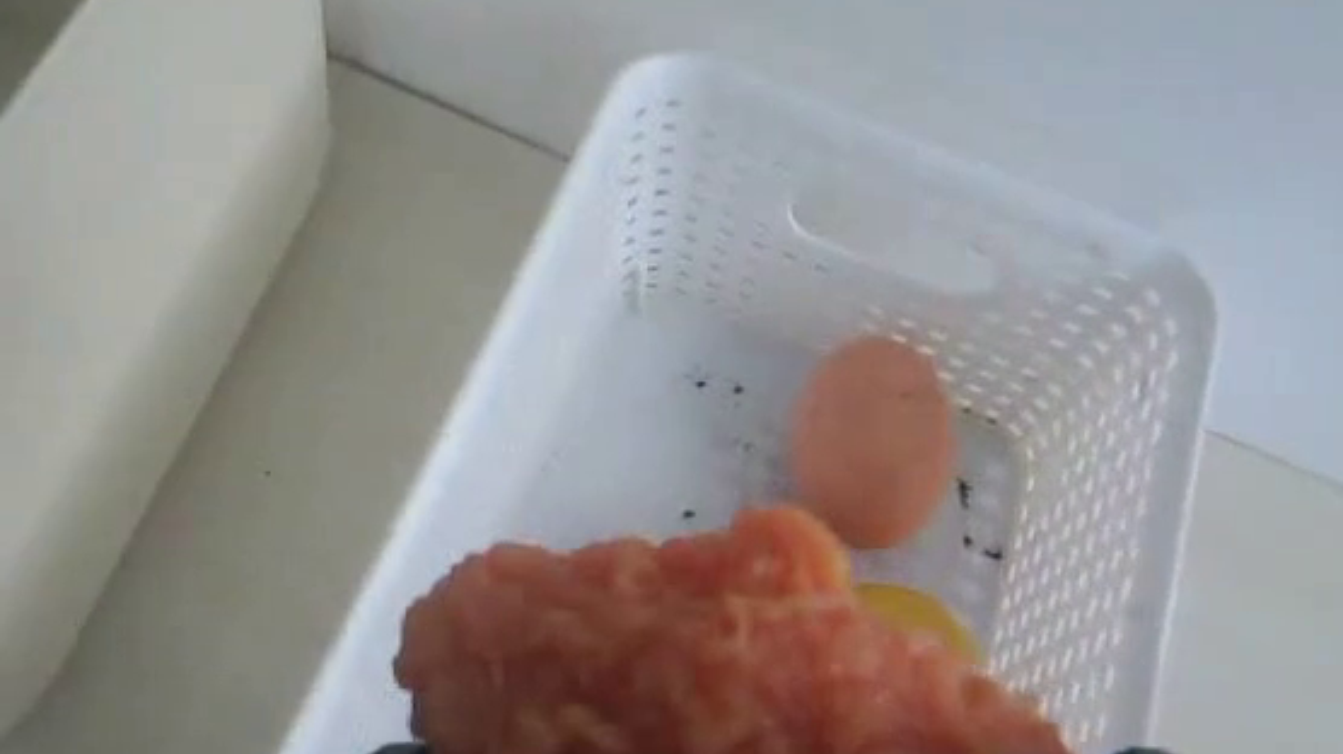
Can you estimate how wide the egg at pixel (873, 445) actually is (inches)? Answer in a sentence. That'd be about 1.6 in.
